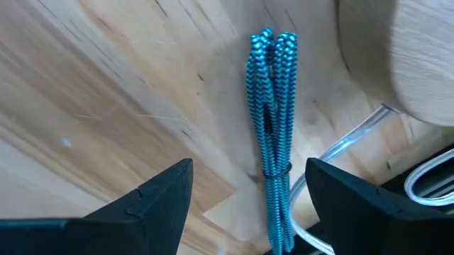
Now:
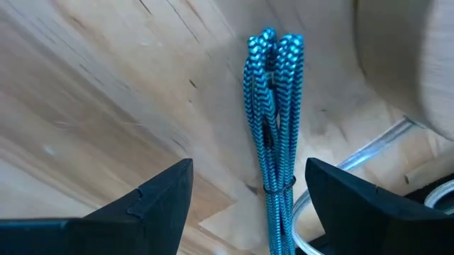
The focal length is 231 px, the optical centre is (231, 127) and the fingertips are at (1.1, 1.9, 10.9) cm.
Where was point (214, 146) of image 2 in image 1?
[218, 136]
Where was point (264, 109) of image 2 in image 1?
[266, 97]
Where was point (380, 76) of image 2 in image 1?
[360, 68]
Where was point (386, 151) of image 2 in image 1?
[368, 135]
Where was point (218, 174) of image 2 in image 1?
[221, 163]
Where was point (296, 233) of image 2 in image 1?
[294, 220]
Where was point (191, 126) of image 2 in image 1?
[198, 117]
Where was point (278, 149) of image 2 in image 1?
[277, 135]
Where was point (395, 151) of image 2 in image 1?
[375, 136]
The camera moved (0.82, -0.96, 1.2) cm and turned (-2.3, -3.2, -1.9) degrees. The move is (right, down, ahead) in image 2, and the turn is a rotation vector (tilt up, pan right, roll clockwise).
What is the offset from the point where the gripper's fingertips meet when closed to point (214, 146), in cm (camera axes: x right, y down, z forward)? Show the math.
In image 1: (218, 136)
Lens distortion: small
With the camera's turn undone = (218, 136) rotated by (2.3, 3.2, 1.9) degrees = (231, 126)
Shift in y = 126 - 146 = -20 px
Pixels from centre = 126 - 127 = -1 px
Depth = (focal length * move down - pixels from centre * move ahead) / shift = (231 * (-0.96) - (-1) * 1.2) / (-20) = (-221.76 - (-1.2)) / (-20) = -220.56 / (-20) = 11.0 cm
Right of the camera = (x - centre x) * depth / focal length = (214 - 231) * 11.0 / 231 = -0.8 cm
Down from the camera = (y - centre y) * depth / focal length = (146 - 127) * 11.0 / 231 = 0.9 cm
Offset = (right, down, depth) - fingertips = (-0.8, 0.9, 11.0) - (1.1, 1.9, 10.9) = (-1.9, -1.0, 0.1) cm
If I closed now, would that point be between the fingertips? yes
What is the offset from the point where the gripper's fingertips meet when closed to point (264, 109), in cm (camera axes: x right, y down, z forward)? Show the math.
In image 1: (266, 97)
Lens distortion: small
With the camera's turn undone = (266, 97) rotated by (2.3, 3.2, 1.9) degrees = (281, 89)
Shift in y = 89 - 109 = -20 px
Pixels from centre = 89 - 127 = -38 px
Depth = (focal length * move down - pixels from centre * move ahead) / shift = (231 * (-0.96) - (-38) * 1.2) / (-20) = (-221.76 - (-45.6)) / (-20) = -176.16 / (-20) = 8.8 cm
Right of the camera = (x - centre x) * depth / focal length = (264 - 231) * 8.8 / 231 = 1.3 cm
Down from the camera = (y - centre y) * depth / focal length = (109 - 127) * 8.8 / 231 = -0.7 cm
Offset = (right, down, depth) - fingertips = (1.3, -0.7, 8.8) - (1.1, 1.9, 10.9) = (0.2, -2.6, -2.1) cm
If I closed now, would that point be between the fingertips? no
